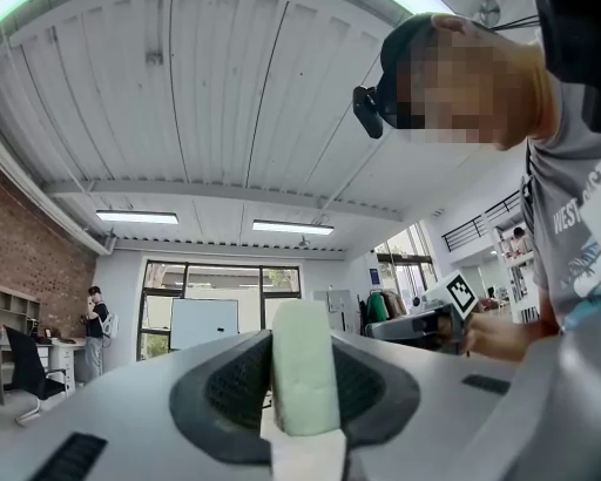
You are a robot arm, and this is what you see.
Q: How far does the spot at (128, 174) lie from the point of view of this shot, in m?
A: Approximately 1.51 metres
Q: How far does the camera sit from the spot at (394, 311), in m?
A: Approximately 3.83 metres
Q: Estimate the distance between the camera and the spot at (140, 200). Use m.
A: Approximately 1.96 metres
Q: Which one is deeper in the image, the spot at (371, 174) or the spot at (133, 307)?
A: The spot at (133, 307)
